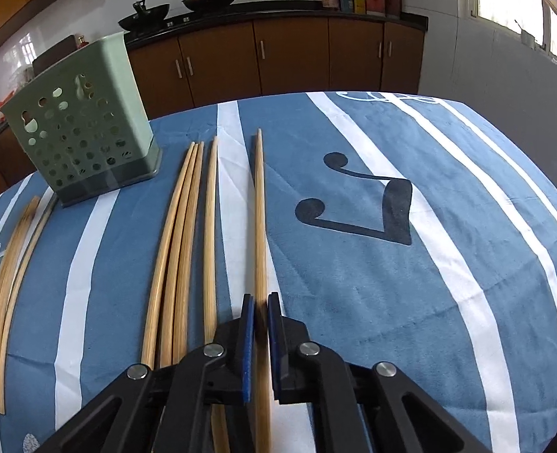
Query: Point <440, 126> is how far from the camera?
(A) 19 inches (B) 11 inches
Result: B
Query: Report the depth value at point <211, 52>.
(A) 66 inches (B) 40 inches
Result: B
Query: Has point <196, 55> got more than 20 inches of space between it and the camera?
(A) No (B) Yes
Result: B
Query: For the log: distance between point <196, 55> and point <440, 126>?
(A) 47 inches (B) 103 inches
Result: A
